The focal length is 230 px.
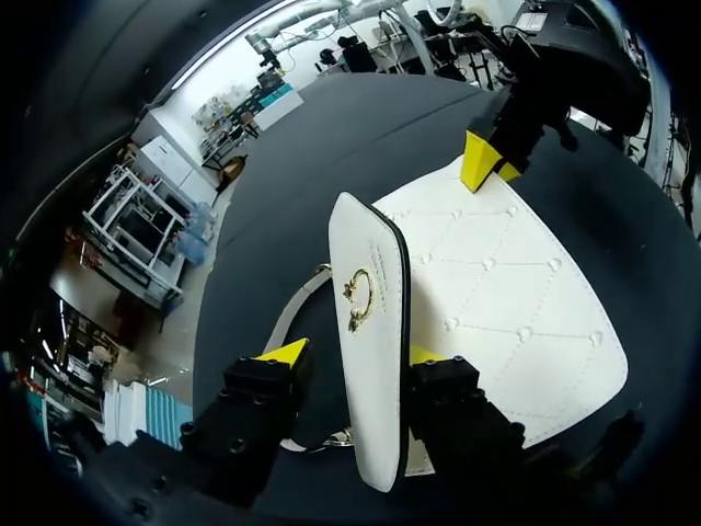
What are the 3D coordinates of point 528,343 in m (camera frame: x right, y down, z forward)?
(0.085, 0.039, 0.081)

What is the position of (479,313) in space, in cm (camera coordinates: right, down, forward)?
(6.6, 2.7, 10.4)

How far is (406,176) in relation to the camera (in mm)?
270

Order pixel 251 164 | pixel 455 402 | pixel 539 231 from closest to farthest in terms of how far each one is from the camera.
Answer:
pixel 455 402, pixel 539 231, pixel 251 164

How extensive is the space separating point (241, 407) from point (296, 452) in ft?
0.455

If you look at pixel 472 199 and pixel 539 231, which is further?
pixel 472 199

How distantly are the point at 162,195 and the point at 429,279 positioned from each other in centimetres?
450.0

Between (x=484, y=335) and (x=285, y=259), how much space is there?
0.256 metres

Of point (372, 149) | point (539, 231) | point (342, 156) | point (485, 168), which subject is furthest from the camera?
point (342, 156)

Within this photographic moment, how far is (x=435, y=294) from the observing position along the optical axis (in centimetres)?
12.6

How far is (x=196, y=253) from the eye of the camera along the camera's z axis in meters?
2.552

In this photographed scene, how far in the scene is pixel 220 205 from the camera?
3704 mm

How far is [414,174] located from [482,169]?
14.1cm

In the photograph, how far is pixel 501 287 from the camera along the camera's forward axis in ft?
0.337

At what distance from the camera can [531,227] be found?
0.105 metres

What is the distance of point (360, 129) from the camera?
16.99 inches

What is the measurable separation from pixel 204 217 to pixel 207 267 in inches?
40.30

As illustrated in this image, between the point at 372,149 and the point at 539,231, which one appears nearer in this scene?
the point at 539,231

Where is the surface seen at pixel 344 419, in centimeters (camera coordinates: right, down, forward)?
(-0.5, 12.3, 15.0)

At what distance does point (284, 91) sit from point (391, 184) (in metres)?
2.081

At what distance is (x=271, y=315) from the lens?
25.4 cm

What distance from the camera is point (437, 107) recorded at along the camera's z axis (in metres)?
0.344
